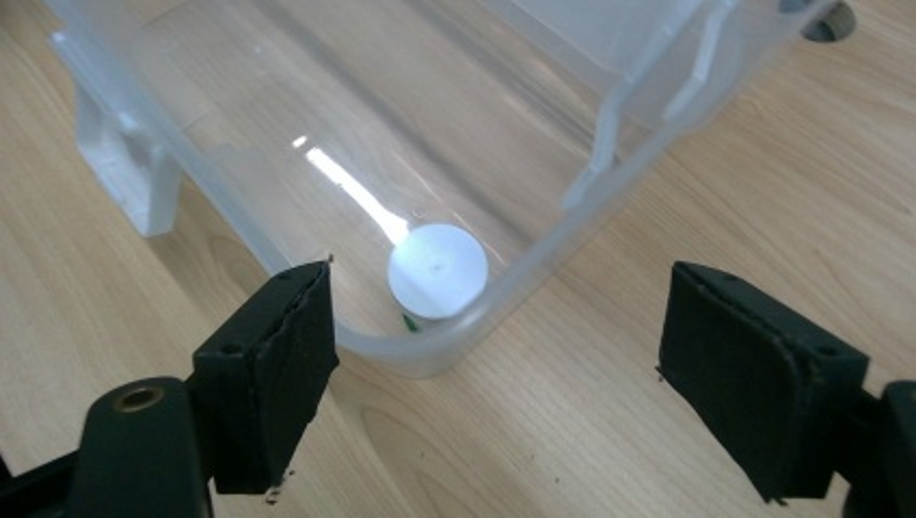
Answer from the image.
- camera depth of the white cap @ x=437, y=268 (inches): 7
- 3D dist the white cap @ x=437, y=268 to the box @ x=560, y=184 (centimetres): 11
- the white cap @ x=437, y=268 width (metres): 0.04
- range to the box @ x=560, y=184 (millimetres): 263
